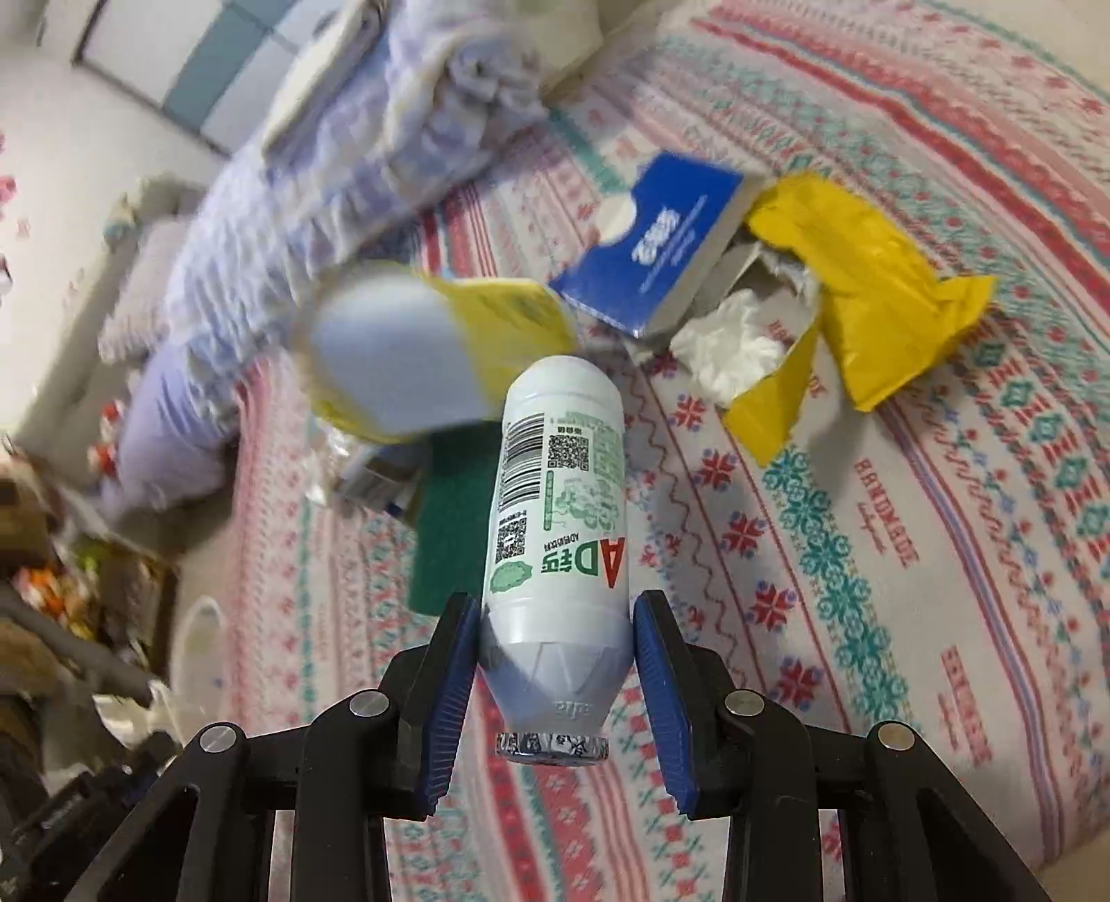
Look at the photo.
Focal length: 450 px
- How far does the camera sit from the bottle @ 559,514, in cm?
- 11.2 cm
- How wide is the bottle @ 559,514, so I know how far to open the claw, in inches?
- 1.5 in
